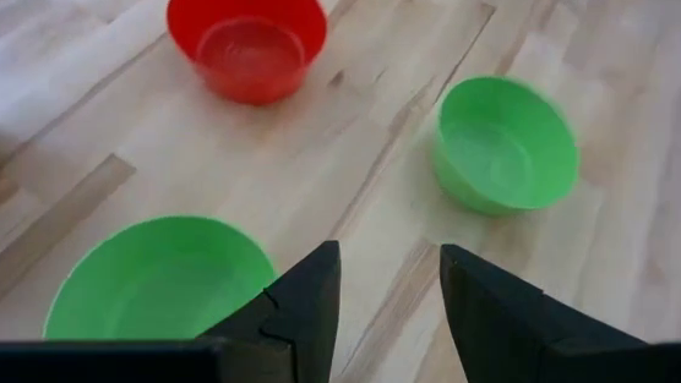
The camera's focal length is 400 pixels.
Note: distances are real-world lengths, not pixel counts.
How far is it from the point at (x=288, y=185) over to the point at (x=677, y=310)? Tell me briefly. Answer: Close to 353 millimetres.
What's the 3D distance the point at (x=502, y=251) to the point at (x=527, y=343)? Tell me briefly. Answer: ~279 millimetres
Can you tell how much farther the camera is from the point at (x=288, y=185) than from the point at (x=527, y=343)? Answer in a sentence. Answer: It's 252 millimetres farther away.
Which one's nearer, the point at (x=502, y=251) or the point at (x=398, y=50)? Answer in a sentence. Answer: The closer one is the point at (x=502, y=251).
